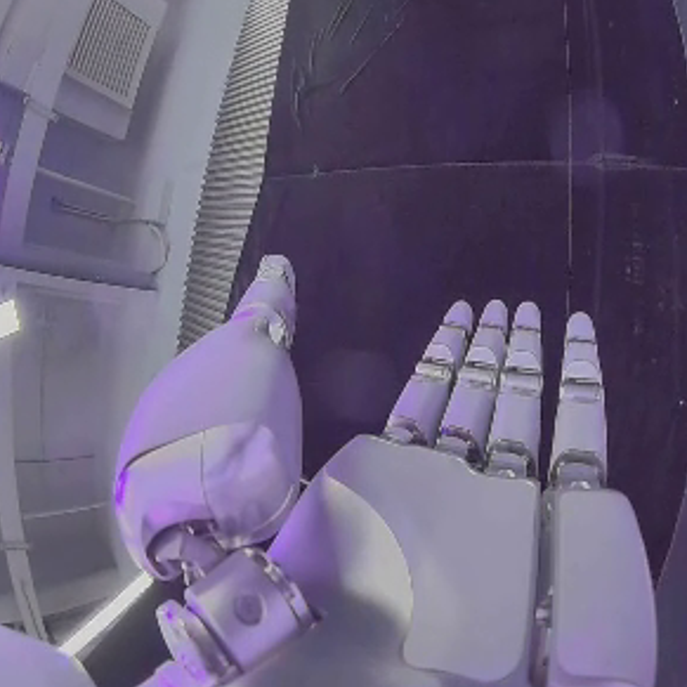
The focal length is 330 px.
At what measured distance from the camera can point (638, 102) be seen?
17.13 inches

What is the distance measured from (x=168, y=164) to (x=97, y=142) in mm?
468

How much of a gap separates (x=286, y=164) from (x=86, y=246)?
4.299 feet

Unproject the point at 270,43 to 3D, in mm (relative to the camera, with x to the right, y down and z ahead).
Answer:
(-332, -980, 1076)

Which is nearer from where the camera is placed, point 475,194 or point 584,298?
point 584,298

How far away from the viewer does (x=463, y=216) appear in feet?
2.226

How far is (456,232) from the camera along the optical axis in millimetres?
689

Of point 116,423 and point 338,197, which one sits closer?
point 338,197

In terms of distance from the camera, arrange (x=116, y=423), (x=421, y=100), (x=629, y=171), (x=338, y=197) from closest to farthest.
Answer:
(x=629, y=171) → (x=421, y=100) → (x=338, y=197) → (x=116, y=423)

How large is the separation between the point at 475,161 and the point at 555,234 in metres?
0.234

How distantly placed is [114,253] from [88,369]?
20.81 inches

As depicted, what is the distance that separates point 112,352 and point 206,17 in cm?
160.9

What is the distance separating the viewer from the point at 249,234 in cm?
107.8

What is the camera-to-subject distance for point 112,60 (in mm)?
1145

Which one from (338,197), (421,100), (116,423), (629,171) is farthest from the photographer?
(116,423)

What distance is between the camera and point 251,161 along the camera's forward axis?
109.2 centimetres

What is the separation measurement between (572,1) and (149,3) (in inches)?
80.54

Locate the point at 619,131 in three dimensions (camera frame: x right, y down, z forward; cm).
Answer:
(61.1, -34.4, 47.3)

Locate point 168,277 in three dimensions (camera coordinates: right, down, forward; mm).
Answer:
(-802, -211, 1350)

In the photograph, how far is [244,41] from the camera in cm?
118.7

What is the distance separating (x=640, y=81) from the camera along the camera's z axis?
422mm

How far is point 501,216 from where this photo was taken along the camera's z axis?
634 millimetres

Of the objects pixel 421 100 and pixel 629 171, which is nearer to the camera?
pixel 629 171
